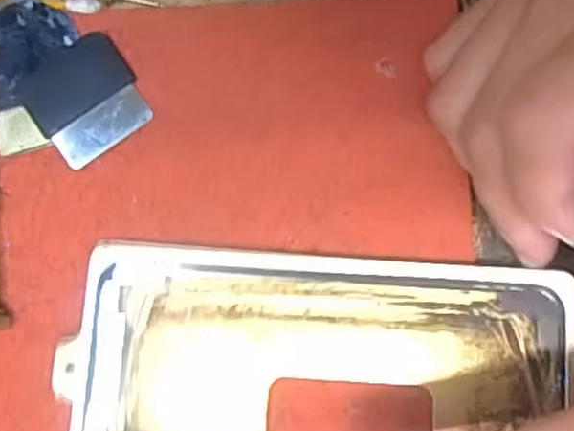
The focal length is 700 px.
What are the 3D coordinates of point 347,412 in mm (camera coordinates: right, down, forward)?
(20, 65, 232)

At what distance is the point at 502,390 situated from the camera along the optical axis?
0.744ft

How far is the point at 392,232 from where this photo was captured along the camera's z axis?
9.49 inches

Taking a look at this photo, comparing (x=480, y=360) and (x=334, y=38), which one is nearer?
(x=480, y=360)

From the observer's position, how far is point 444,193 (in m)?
0.242

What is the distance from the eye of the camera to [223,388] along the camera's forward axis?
0.235 meters

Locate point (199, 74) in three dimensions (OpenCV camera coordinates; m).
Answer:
(-0.032, -0.051, 0.255)

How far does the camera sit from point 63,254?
0.814ft

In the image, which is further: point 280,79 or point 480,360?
point 280,79

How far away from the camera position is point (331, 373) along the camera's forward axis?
0.762 ft

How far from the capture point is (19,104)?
0.842ft

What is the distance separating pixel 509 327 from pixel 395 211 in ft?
0.174

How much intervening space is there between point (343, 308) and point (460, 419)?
0.051 meters

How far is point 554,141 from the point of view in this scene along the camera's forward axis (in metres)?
0.172

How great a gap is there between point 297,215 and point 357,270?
0.096ft

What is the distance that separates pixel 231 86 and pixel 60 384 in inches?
4.69

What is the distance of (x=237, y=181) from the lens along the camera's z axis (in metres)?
0.249

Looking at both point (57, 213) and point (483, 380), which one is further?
point (57, 213)

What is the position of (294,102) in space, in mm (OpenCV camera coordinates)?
(3, -40, 253)

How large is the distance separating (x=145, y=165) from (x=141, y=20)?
5.6 centimetres

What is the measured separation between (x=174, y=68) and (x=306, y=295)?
9.5cm
